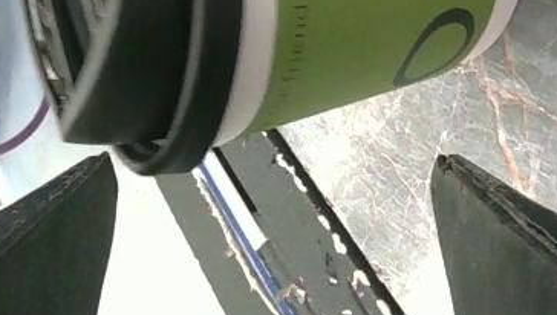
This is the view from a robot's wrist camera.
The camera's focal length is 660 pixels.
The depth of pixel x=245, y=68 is 0.125 metres.
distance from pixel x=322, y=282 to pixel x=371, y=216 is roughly 0.049 metres
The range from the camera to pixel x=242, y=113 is 0.133 metres.
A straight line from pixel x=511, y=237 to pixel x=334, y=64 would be 0.058 metres long.
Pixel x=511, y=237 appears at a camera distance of 0.099 metres.
